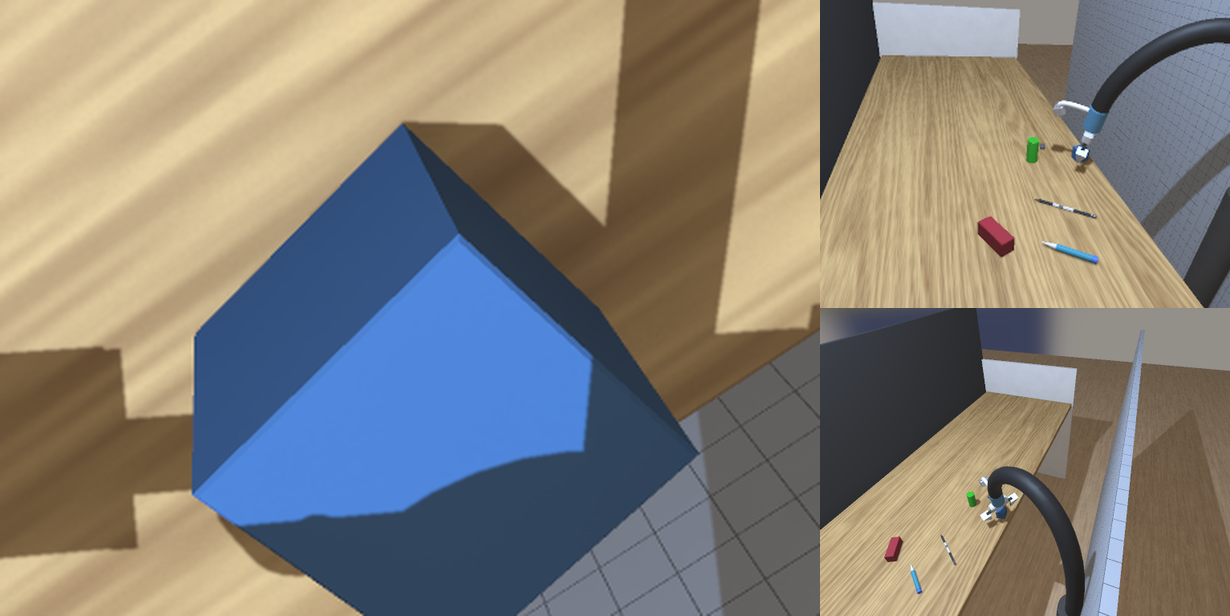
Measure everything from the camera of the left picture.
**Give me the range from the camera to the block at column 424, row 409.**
11.4 cm

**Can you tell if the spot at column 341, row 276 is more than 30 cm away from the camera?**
No

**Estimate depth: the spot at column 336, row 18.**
13.3 cm

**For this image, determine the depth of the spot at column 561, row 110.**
14.1 cm

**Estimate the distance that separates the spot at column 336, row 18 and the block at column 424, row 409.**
4.6 cm

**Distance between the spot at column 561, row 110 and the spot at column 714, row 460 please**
55.1 cm

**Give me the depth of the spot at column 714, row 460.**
66.2 cm

